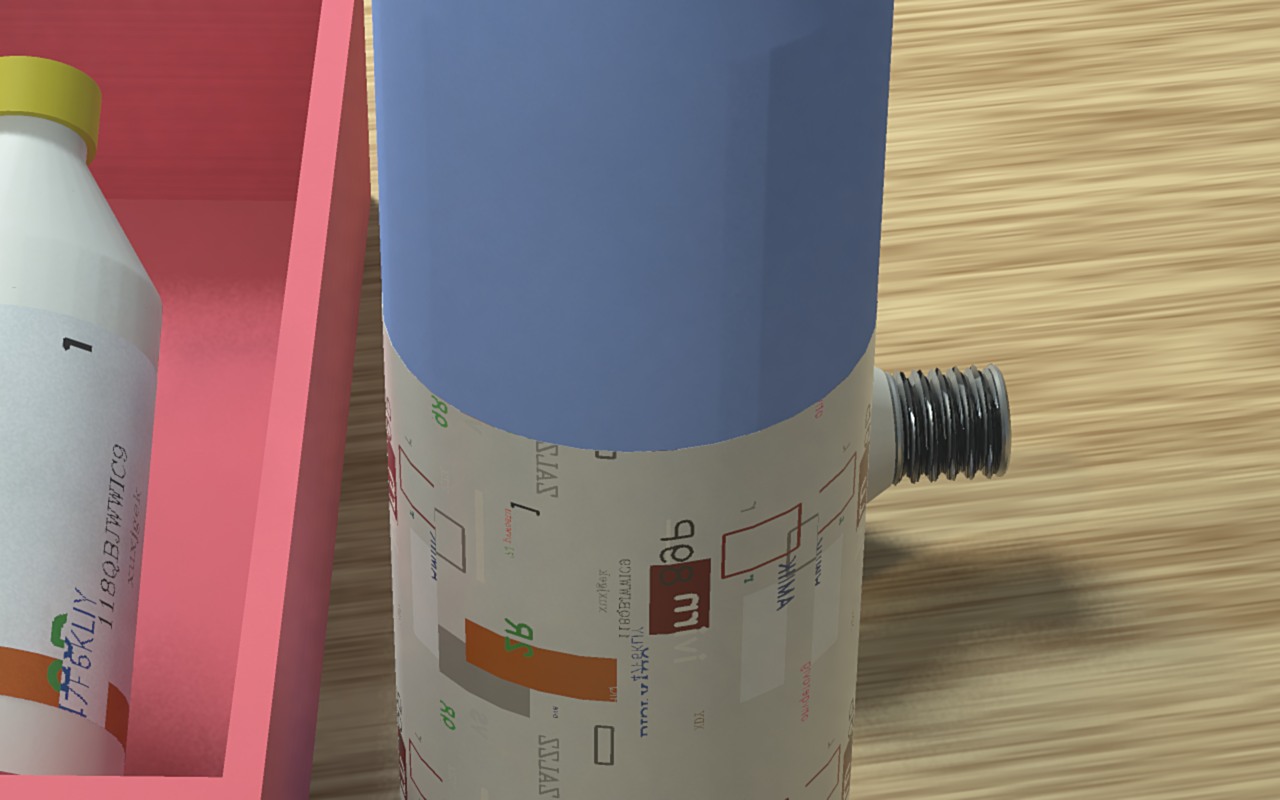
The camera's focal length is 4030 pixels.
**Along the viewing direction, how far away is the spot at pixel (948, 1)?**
108.5 cm.

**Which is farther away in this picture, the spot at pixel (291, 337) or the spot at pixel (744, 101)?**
The spot at pixel (291, 337).

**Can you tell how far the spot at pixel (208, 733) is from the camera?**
84.9 cm.

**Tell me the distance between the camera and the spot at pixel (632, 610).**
70.3 cm.

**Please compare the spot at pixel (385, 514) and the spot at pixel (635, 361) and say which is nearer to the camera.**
The spot at pixel (635, 361).

